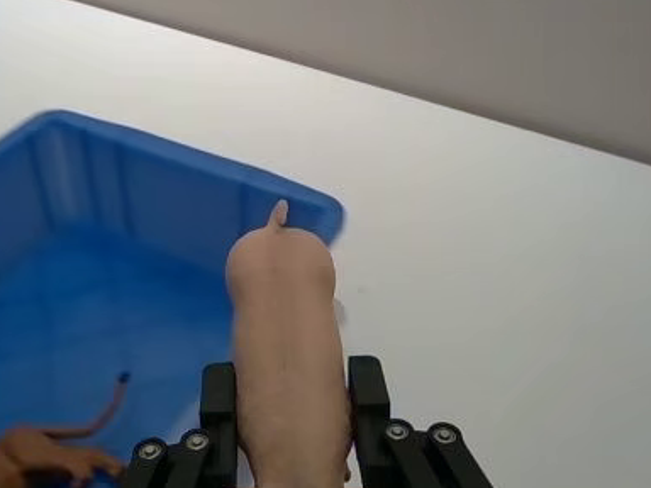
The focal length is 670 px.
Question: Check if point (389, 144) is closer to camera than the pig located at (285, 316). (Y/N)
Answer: N.

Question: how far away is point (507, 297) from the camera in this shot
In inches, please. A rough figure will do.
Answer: 15

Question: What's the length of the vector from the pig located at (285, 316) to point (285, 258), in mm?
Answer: 17

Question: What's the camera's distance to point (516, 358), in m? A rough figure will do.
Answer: 0.35

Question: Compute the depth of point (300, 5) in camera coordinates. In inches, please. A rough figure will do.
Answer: 21

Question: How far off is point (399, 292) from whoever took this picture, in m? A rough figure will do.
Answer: 0.38

